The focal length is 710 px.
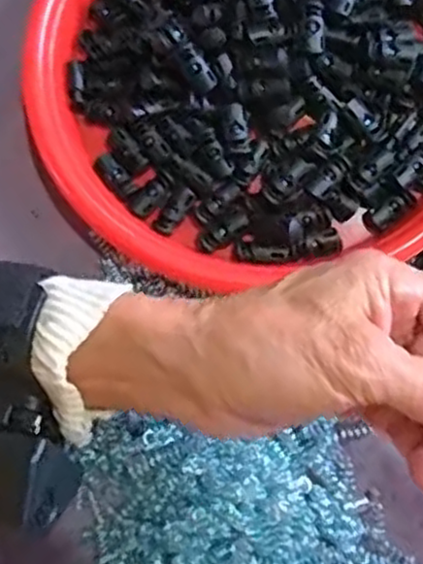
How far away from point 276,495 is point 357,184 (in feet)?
0.52

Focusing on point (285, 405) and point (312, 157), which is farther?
point (312, 157)

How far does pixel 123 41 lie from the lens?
0.38 meters

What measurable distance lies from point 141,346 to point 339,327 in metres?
0.07

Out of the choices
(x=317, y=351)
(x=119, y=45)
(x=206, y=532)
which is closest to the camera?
(x=317, y=351)

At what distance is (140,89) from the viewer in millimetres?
375

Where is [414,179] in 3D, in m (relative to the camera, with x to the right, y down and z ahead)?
(0.107, -0.055, 0.363)

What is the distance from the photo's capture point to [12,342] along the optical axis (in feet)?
0.83

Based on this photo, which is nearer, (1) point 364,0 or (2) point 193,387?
(2) point 193,387

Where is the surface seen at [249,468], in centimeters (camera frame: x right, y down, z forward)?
(1.9, 8.6, 33.9)

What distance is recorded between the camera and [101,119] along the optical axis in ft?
1.26

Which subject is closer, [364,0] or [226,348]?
[226,348]

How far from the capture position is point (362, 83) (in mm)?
367

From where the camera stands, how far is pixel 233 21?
0.37 m

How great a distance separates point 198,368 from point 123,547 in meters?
0.15

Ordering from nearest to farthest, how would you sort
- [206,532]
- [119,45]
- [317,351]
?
1. [317,351]
2. [206,532]
3. [119,45]

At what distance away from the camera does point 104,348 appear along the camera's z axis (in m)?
0.25

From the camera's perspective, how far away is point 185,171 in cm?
36.9

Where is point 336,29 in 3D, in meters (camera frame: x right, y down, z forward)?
(0.068, -0.137, 0.367)

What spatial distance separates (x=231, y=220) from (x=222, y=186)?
0.02 m

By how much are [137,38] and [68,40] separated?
0.139 ft

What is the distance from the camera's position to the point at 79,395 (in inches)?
10.46
